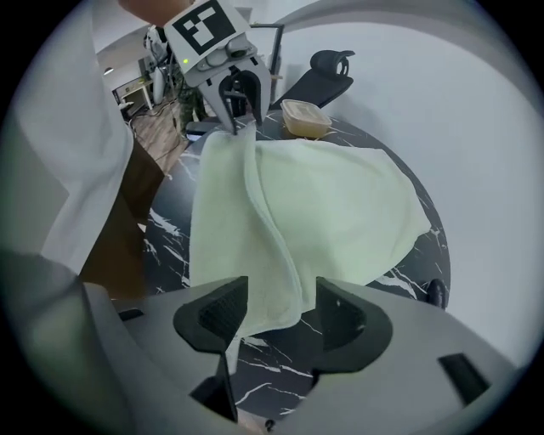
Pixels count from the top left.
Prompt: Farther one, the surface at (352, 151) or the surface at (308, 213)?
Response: the surface at (352, 151)

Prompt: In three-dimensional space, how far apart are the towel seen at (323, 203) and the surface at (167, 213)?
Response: 0.251m

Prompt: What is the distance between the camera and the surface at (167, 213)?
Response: 0.164m

